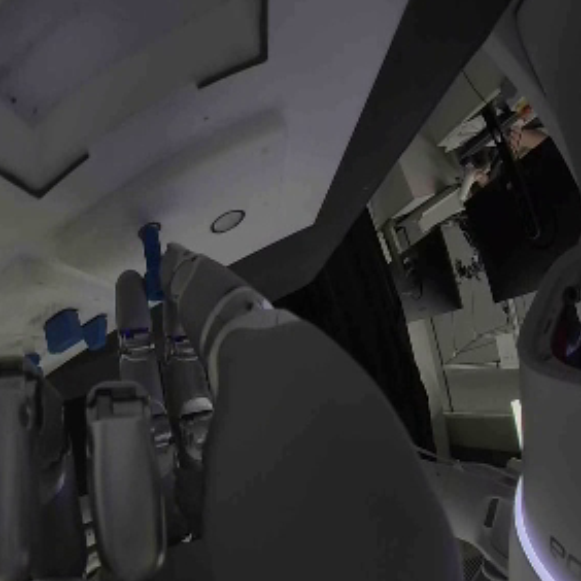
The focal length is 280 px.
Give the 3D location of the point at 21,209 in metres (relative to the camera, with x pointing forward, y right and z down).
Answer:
(0.065, -0.087, -0.029)

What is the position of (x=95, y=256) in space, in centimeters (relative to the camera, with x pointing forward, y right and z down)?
(11.7, -9.4, -1.8)

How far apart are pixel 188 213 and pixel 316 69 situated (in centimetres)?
8.1

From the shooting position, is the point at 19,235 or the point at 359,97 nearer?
the point at 19,235

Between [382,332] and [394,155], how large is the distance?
1333 mm

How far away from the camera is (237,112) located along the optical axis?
99mm

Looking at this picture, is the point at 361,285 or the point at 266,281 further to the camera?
the point at 361,285

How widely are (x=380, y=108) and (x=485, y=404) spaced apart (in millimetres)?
4031

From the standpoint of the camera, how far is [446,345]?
3438 mm

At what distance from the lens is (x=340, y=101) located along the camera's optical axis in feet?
0.415

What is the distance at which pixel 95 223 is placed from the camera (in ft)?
0.324

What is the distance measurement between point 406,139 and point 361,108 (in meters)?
0.081

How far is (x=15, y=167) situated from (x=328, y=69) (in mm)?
107

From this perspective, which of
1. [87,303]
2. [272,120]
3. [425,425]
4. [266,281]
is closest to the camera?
[272,120]

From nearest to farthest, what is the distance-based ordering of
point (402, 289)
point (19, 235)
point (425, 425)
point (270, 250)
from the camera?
point (19, 235) < point (270, 250) < point (425, 425) < point (402, 289)

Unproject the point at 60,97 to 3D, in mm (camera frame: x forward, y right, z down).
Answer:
(41, -44, -36)

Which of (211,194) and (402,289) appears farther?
(402,289)

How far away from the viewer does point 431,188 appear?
1.419 metres

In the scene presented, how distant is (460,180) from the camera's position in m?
1.495

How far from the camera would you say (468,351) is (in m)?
3.223

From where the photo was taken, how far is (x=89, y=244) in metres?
0.106

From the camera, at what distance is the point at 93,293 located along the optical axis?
5.73 inches

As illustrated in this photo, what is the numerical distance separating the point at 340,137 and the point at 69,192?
0.137m
